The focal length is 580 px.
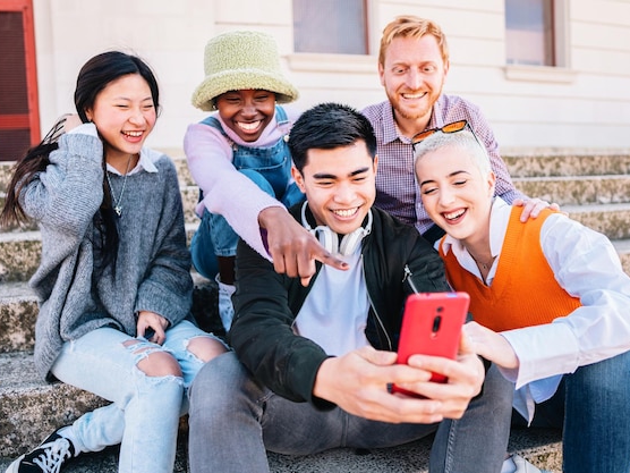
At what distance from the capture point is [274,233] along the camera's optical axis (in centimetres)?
147

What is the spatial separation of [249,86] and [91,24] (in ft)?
10.7

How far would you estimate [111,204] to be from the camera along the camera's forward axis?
199cm

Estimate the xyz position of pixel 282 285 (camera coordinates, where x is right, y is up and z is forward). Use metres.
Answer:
(-0.09, -0.13, 1.57)

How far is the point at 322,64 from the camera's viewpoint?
17.8 feet

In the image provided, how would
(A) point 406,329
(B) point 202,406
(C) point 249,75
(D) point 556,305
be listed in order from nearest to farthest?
(A) point 406,329
(B) point 202,406
(D) point 556,305
(C) point 249,75

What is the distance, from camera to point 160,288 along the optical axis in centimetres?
197

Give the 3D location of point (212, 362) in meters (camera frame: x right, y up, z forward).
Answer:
(-0.26, -0.31, 1.45)

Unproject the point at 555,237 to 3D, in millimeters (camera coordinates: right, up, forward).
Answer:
(667, -3, 1600)

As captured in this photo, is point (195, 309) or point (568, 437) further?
point (195, 309)

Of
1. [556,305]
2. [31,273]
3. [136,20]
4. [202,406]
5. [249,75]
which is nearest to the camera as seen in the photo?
[202,406]

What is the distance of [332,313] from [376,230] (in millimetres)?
272

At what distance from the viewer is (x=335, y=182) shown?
1630mm

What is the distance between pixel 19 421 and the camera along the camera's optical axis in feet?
5.97

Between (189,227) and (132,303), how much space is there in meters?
1.03

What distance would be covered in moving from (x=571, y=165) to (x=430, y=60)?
2612mm

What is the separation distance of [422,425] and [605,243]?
0.71 m

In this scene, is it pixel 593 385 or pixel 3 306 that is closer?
pixel 593 385

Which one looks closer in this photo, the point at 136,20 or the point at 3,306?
the point at 3,306

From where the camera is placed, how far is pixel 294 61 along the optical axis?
532cm

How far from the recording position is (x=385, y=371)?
112cm

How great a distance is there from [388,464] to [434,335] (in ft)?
2.43

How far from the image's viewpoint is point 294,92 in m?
2.19
